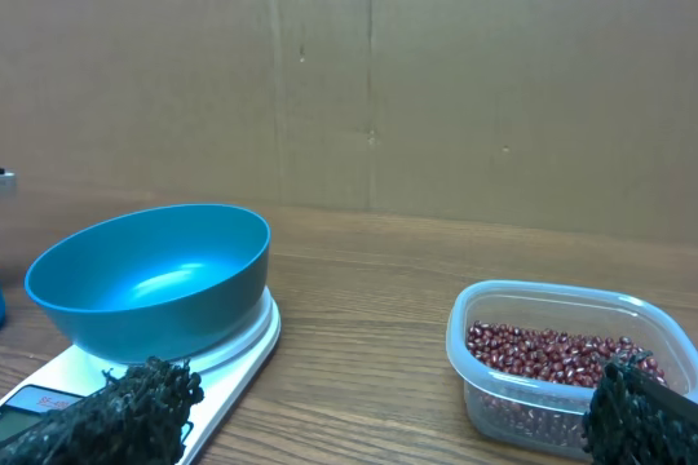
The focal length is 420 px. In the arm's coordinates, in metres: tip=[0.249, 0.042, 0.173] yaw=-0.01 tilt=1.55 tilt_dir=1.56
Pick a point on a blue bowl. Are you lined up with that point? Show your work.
Blue bowl: at (146, 286)
Spot straight below the gripper: below the picture
Gap right in the picture ≈ -0.221 m
Gap up in the picture ≈ 0.243 m
Picture right, in the arm's axes = (cos(yaw), sin(yaw)) = (cos(-0.01), sin(-0.01)) = (1.000, -0.010)
Picture up, in the arm's axes = (-sin(yaw), cos(yaw)) = (0.010, 1.000)
Move = gap right × picture right + gap up × picture up = -0.221 × (1.000, -0.010) + 0.243 × (0.010, 1.000) = (-0.219, 0.245) m
New position = tip + move = (0.249, 0.042) + (-0.219, 0.245) = (0.030, 0.287) m
Length of the move = √((-0.219)² + 0.245²) = 0.329 m
Lined up (within 0.02 m)? 0.329 ≥ 0.02, so no
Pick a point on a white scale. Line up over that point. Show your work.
White scale: at (69, 379)
Spot straight below the gripper: below the picture
Gap right in the picture ≈ -0.238 m
Gap up in the picture ≈ 0.155 m
Picture right, in the arm's axes = (cos(yaw), sin(yaw)) = (cos(-0.01), sin(-0.01)) = (1.000, -0.010)
Picture up, in the arm's axes = (-sin(yaw), cos(yaw)) = (0.010, 1.000)
Move = gap right × picture right + gap up × picture up = -0.238 × (1.000, -0.010) + 0.155 × (0.010, 1.000) = (-0.236, 0.157) m
New position = tip + move = (0.249, 0.042) + (-0.236, 0.157) = (0.013, 0.199) m
Length of the move = √((-0.236)² + 0.157²) = 0.283 m
Lined up before moving (within 0.02 m)? 0.283 ≥ 0.02, so no
